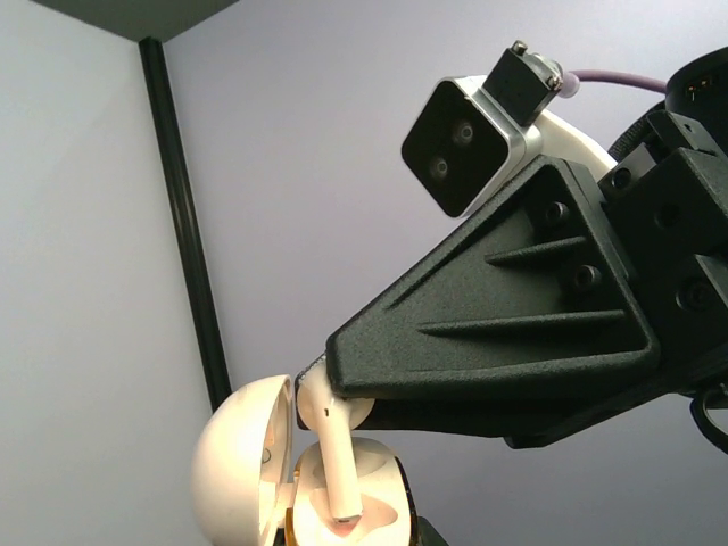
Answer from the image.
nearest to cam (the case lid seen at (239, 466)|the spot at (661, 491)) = case lid seen at (239, 466)
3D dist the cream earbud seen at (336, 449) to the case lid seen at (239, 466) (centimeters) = 1.8
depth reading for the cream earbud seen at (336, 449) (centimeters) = 9.1
